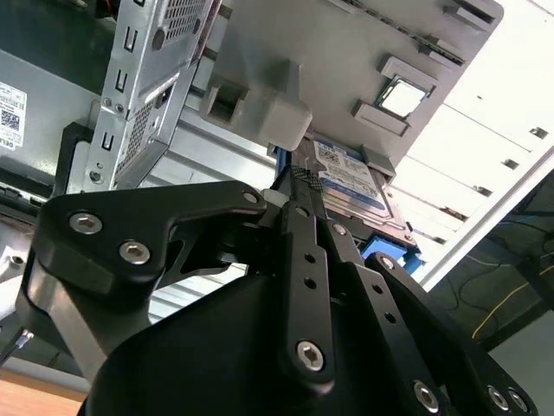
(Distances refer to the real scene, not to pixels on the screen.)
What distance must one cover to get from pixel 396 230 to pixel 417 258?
25 mm

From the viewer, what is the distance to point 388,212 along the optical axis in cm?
26.9

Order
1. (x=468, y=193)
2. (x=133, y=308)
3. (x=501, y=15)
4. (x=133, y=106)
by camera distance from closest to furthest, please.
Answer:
(x=133, y=308) → (x=133, y=106) → (x=501, y=15) → (x=468, y=193)

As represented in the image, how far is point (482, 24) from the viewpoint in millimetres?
280

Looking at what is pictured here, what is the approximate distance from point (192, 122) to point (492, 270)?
1.61m

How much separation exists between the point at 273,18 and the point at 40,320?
303 millimetres

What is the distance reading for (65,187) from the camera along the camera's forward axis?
0.21 meters

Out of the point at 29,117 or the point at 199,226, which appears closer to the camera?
the point at 199,226

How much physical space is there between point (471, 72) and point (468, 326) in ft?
5.76

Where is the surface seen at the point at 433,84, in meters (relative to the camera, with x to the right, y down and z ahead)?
(0.147, -0.113, 0.317)

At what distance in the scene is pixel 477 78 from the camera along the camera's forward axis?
0.33m

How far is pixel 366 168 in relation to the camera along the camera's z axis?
1.087 feet

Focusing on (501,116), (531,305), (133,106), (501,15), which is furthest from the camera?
(531,305)

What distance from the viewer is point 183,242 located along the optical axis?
0.10 meters

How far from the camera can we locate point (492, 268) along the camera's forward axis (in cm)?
151.7

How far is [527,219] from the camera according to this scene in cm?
134.5

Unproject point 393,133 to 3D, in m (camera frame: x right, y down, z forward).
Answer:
(0.119, -0.073, 0.346)

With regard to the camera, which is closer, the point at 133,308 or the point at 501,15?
the point at 133,308

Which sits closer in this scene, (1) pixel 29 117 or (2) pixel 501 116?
(1) pixel 29 117

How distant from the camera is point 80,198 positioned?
7.8 cm

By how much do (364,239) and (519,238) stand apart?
1497mm

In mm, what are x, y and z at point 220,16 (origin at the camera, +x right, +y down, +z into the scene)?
(-50, -173, 312)

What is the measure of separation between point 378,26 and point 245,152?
0.587 feet
